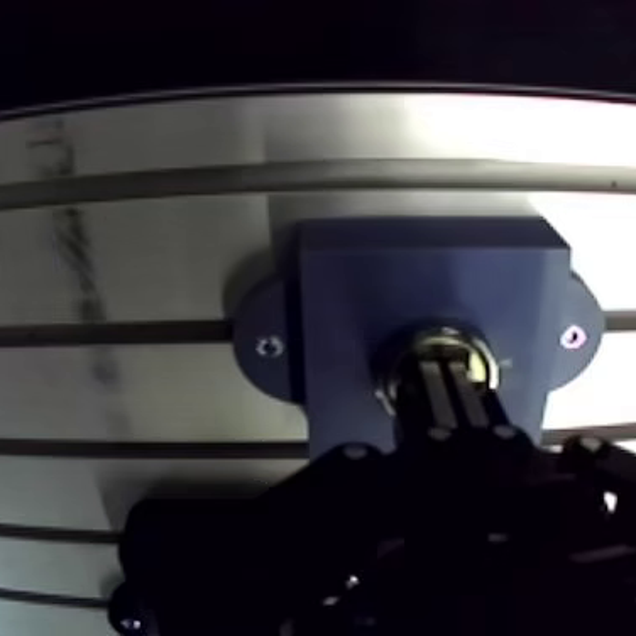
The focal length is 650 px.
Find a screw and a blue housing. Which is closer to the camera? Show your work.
Screw: at (271, 344), depth ≈ 20.0 cm
Blue housing: at (359, 279), depth ≈ 17.2 cm
Compare the depths: 17.2 < 20.0
Answer: blue housing
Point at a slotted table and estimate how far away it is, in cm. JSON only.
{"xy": [34, 389], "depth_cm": 21.8}
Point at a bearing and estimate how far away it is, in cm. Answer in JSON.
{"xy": [398, 359], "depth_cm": 17.6}
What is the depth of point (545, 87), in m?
0.173
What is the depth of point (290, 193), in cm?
18.6
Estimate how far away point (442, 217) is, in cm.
18.5
